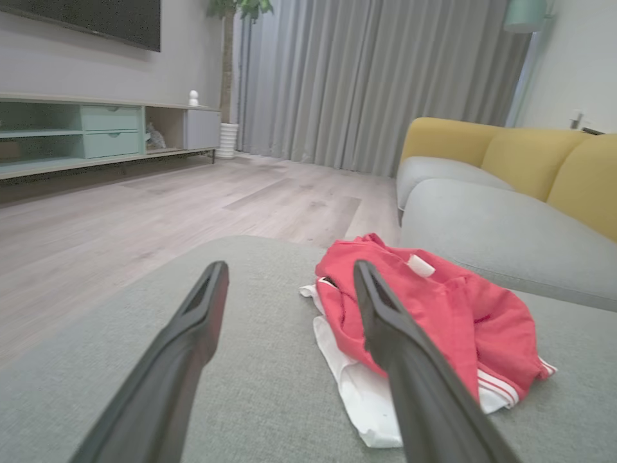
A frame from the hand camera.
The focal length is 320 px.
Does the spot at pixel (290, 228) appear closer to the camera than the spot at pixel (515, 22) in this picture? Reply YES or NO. YES.
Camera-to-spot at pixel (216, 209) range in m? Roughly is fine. 1.7 m.
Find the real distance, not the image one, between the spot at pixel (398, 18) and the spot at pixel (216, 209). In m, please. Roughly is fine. 2.9 m.
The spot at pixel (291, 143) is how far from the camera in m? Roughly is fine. 3.8 m.
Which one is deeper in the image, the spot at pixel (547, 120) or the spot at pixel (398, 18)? The spot at pixel (398, 18).
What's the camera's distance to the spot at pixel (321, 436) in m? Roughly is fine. 0.2 m.
